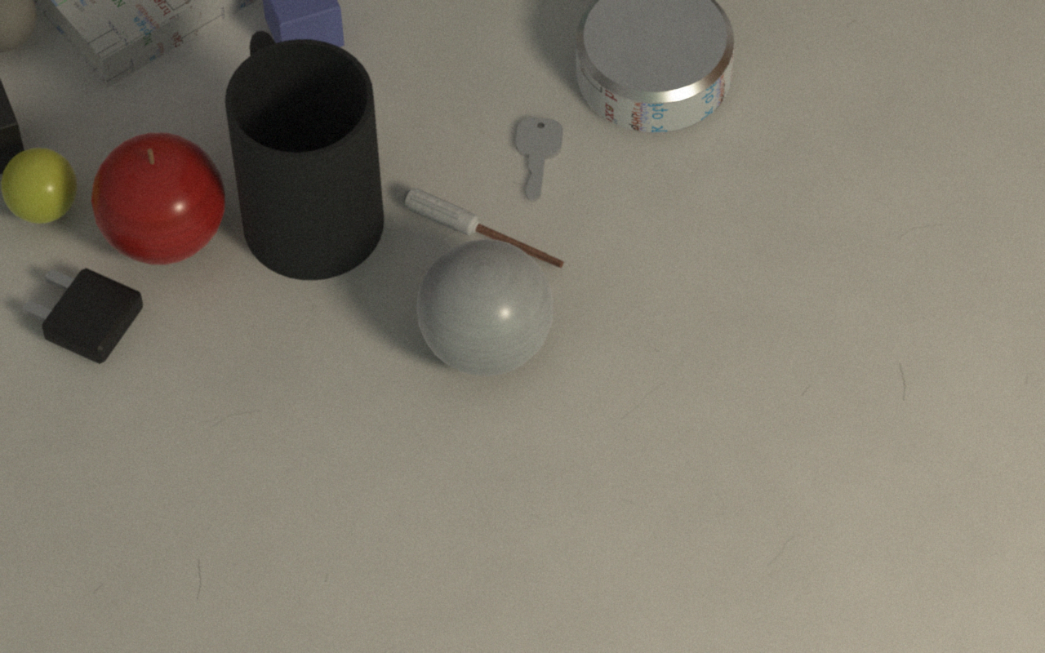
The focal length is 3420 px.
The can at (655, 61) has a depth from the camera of 1.82 m.
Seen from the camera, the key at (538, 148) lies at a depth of 1.83 m.
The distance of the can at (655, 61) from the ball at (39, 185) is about 0.33 m.
